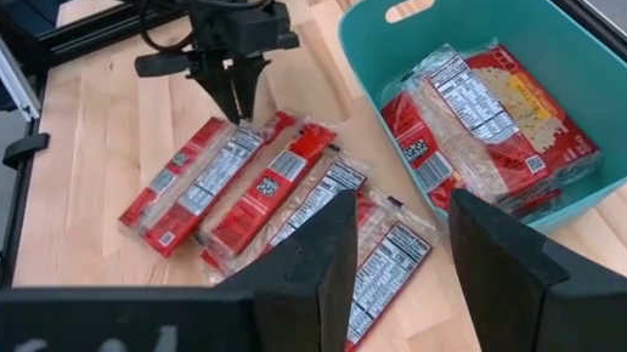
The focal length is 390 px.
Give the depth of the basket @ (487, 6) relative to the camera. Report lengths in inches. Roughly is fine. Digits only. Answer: 17
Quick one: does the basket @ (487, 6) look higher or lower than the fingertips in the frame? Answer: higher
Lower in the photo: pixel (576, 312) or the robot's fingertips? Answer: pixel (576, 312)
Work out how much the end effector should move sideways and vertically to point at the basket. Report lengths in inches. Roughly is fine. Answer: 5 right; 1 up
